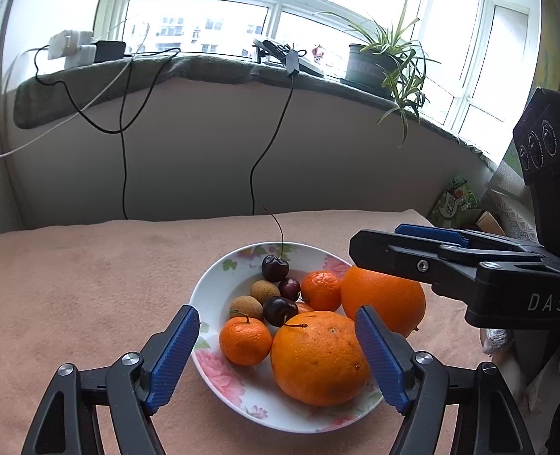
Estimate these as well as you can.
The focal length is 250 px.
The surface at (206, 302) has a depth from the camera of 18.1 centimeters.
The camera's distance to the surface at (275, 87) comes out to 35.6 centimeters.
The actual distance between the surface at (409, 119) and the surface at (231, 363) is close to 58.6 centimeters.
Checking the surface at (409, 119) against the surface at (231, 363), the farther from the camera turns out to be the surface at (409, 119).
The straight-line distance between the surface at (182, 352) and the surface at (353, 67) is 60.9 centimeters.
In camera coordinates, the surface at (182, 352) has a depth of 8.7 centimeters.
The camera depth at the surface at (283, 305) is 18.0 centimeters.
Seen from the camera, the surface at (353, 67) lies at a depth of 46.9 centimeters.
